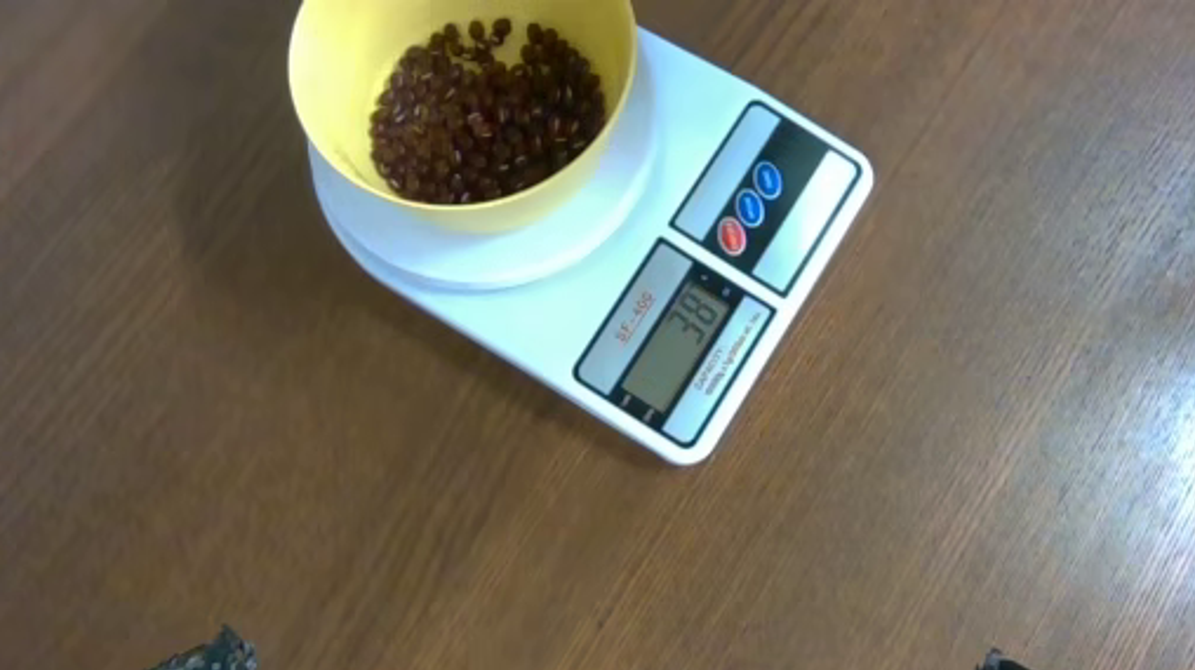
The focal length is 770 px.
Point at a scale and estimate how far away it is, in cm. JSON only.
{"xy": [631, 297], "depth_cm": 30.4}
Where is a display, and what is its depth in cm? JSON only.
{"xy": [695, 318], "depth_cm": 30.4}
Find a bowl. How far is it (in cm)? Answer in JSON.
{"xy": [354, 36], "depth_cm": 28.2}
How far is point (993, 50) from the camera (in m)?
0.344
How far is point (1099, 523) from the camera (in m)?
0.299
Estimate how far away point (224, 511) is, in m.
0.316
